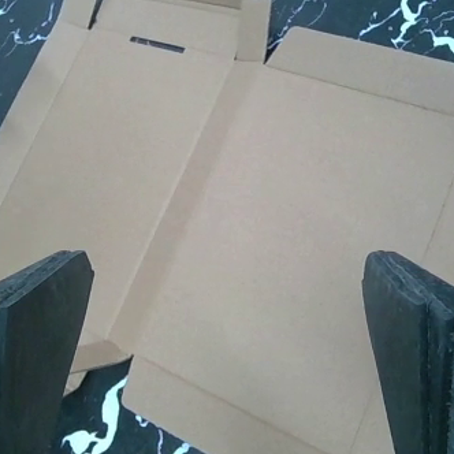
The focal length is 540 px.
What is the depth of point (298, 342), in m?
0.29
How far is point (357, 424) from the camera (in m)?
0.27
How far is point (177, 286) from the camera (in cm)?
32.4
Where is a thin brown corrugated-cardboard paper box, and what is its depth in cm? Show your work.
Position in the image: (227, 183)
Edge pixels: (139, 413), (346, 40)
Size in pixels = √((346 − 139)² + (413 − 40)²) = 427 px
Actual size ≈ 25.6 cm
Depth = focal length × actual size ÷ size in pixels = 540 × 25.6 ÷ 427 = 32.4 cm
